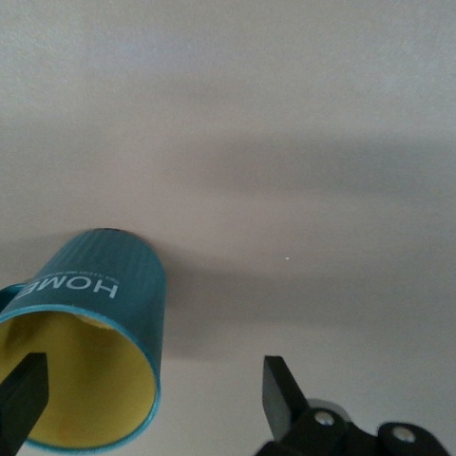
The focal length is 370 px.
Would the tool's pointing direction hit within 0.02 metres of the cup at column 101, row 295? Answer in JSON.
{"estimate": false}
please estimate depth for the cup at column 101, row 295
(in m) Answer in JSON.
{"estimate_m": 0.161}
